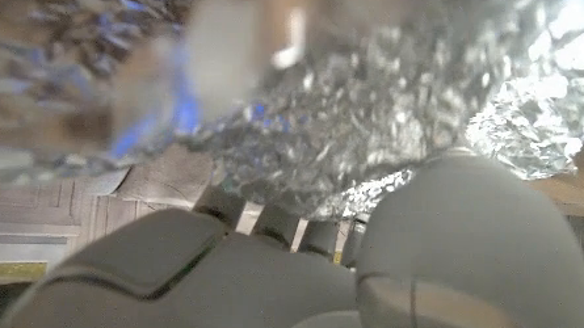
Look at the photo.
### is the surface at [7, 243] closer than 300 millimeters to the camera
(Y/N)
N.

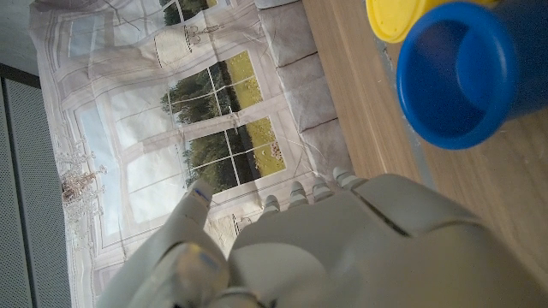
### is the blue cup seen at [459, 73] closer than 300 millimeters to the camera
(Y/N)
Y.

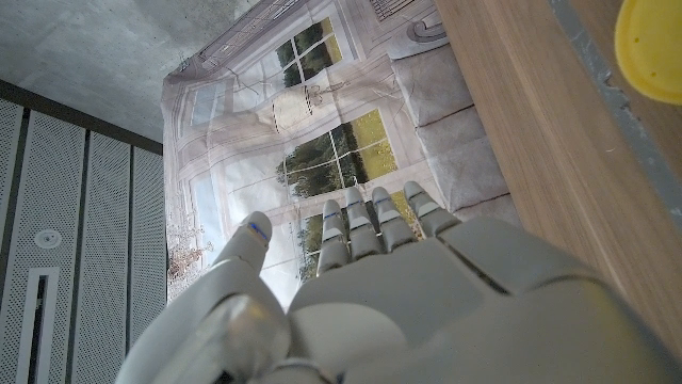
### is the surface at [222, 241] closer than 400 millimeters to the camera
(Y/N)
N.

